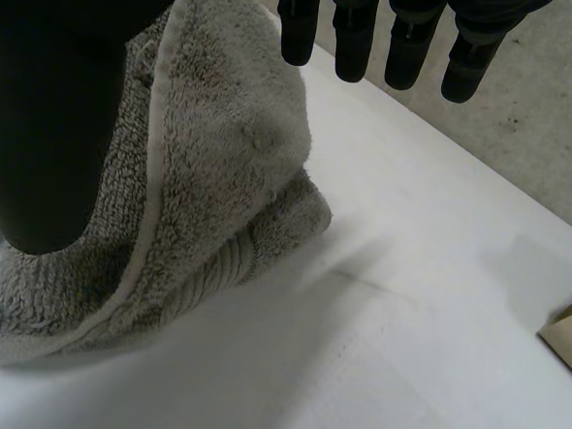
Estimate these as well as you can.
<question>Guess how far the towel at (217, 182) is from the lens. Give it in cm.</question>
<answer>around 15.6 centimetres</answer>
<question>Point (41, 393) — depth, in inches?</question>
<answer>around 4.6 inches</answer>
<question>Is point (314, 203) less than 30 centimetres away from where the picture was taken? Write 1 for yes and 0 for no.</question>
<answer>1</answer>
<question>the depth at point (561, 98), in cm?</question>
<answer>around 55.7 centimetres</answer>
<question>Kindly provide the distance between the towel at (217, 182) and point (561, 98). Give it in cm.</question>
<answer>around 60.8 centimetres</answer>
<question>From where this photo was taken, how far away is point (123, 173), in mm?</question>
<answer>around 141 millimetres</answer>
